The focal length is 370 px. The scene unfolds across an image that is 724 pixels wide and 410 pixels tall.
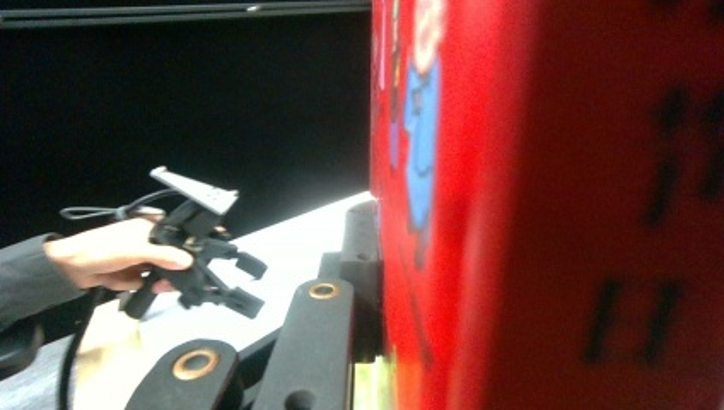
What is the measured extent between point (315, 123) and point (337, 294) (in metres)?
1.264

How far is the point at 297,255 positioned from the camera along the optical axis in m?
0.502

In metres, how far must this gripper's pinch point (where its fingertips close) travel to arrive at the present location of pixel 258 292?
0.357

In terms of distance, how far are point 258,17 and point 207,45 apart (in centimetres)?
17.9

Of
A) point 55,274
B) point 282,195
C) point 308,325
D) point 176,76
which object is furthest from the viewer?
point 282,195

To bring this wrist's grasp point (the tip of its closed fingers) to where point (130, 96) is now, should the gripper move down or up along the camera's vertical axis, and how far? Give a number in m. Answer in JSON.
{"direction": "up", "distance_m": 0.288}

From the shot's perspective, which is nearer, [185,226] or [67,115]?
[185,226]

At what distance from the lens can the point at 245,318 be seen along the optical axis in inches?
15.47

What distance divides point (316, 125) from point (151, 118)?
0.520m

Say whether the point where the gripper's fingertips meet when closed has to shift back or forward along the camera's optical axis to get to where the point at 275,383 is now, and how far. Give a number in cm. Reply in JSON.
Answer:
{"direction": "back", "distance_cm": 5.6}

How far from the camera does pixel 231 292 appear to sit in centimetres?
35.6

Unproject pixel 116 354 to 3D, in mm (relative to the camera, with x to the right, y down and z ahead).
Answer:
(-258, 157, 389)

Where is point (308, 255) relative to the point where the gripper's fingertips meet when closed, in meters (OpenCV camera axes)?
(-0.080, 0.058, 0.387)

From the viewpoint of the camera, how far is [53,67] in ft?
2.747

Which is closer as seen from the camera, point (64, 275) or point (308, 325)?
point (308, 325)

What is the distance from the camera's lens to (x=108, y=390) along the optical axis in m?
0.346

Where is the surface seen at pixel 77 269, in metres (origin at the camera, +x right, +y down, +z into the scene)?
(-0.253, 0.056, 0.329)

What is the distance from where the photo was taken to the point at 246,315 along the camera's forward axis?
14.33 inches

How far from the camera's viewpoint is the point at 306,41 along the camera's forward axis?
1.202 m

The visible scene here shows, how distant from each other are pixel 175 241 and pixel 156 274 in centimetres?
4.6

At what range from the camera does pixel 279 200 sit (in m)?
1.280

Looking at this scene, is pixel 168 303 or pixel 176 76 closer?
pixel 168 303

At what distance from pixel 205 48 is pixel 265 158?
0.356 metres

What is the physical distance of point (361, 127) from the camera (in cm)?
143.3

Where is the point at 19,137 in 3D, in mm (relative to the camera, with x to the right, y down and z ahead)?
(-773, -156, 834)

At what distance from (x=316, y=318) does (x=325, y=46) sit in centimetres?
131.0

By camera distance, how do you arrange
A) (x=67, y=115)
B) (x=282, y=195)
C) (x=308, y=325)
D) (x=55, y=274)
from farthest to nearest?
(x=282, y=195) > (x=67, y=115) > (x=55, y=274) > (x=308, y=325)
